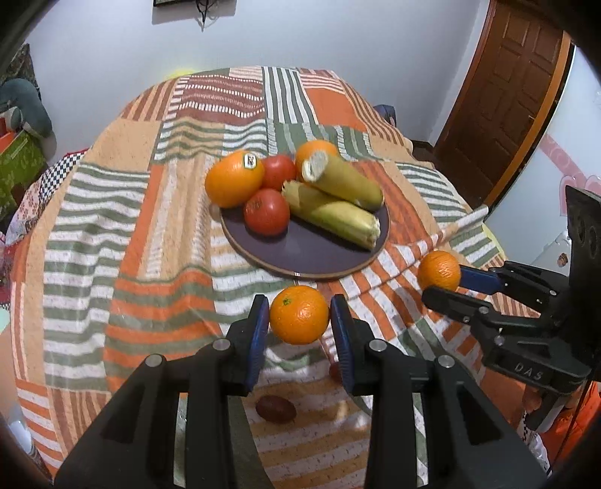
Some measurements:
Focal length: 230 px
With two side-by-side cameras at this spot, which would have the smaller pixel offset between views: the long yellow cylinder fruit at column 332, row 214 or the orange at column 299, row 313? the long yellow cylinder fruit
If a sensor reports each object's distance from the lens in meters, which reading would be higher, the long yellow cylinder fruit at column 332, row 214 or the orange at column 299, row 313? the long yellow cylinder fruit
